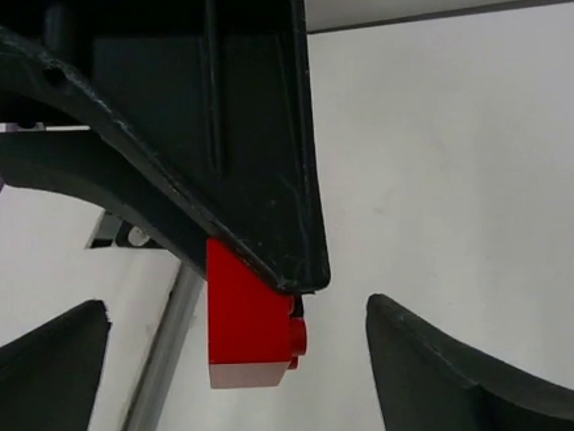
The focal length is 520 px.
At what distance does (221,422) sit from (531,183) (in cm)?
33.8

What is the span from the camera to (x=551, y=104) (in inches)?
20.34

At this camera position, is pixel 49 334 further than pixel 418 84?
No

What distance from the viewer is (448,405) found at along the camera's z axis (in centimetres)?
8.6

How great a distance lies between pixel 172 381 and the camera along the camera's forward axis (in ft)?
1.474

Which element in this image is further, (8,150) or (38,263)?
(38,263)

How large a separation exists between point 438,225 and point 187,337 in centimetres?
24.9

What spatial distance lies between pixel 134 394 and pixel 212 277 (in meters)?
0.377

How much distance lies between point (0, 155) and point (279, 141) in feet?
0.337

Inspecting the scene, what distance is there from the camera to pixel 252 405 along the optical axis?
1.369 feet

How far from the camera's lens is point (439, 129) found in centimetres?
53.6

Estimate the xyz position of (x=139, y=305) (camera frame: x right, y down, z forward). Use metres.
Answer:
(-0.147, 0.090, 0.507)

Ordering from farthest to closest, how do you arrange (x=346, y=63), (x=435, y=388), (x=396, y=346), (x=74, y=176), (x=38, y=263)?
(x=346, y=63) > (x=38, y=263) > (x=74, y=176) > (x=396, y=346) > (x=435, y=388)

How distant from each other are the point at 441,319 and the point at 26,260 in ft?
1.526

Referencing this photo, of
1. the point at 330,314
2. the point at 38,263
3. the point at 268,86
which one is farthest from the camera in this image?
the point at 38,263

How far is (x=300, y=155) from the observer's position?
0.430 ft

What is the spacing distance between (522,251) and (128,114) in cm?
38.8

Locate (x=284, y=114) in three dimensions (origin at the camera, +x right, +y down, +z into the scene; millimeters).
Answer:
(-1, -26, 136)

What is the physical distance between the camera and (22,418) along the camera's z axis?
0.090 meters

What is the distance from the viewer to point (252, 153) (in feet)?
0.427

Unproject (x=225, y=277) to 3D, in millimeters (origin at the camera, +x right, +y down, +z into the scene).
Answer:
(-15, 15, 125)

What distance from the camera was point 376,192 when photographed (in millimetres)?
512

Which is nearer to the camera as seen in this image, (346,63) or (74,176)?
(74,176)
